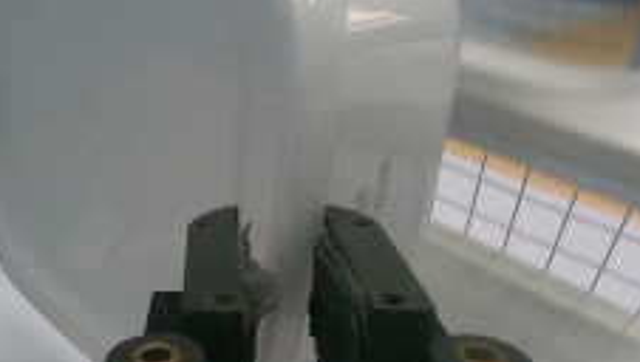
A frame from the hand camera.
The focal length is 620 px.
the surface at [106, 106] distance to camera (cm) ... 15
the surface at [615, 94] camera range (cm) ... 17
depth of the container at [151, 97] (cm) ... 14
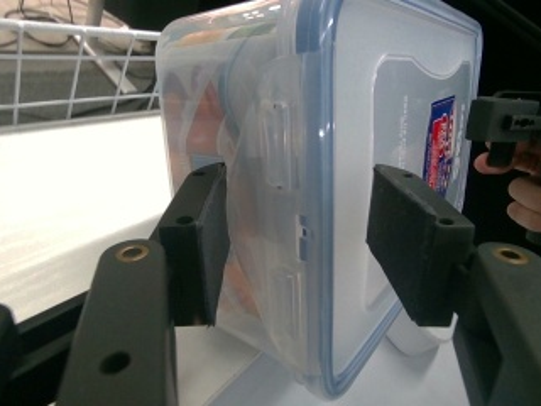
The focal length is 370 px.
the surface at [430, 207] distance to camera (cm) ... 9
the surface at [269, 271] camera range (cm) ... 13
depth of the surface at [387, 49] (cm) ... 14
